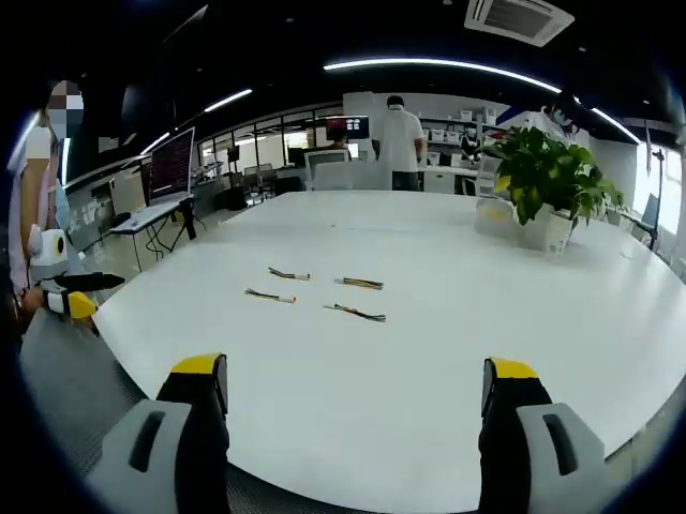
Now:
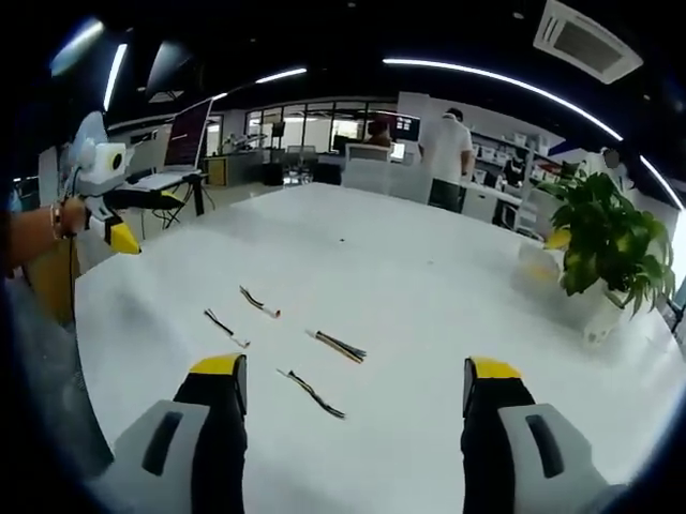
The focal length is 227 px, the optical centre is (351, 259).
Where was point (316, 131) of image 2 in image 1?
[269, 148]
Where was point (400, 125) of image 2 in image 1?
[350, 126]
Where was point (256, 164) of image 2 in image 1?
[218, 192]
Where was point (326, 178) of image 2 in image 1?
[292, 189]
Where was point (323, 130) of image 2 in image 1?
[275, 146]
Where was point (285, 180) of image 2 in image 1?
[248, 202]
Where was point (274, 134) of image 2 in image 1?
[230, 159]
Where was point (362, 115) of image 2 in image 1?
[310, 123]
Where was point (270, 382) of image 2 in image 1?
[320, 317]
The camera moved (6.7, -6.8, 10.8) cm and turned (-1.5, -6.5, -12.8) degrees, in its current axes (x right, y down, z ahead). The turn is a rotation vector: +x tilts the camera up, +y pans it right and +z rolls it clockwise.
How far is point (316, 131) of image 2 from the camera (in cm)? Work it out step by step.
In image 1: (269, 148)
Lens distortion: too large to triangulate
Depth by eye ≈ 533.9 cm
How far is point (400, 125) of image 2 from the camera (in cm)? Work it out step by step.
In image 1: (350, 126)
Lens distortion: too large to triangulate
Depth by eye ≈ 287.4 cm
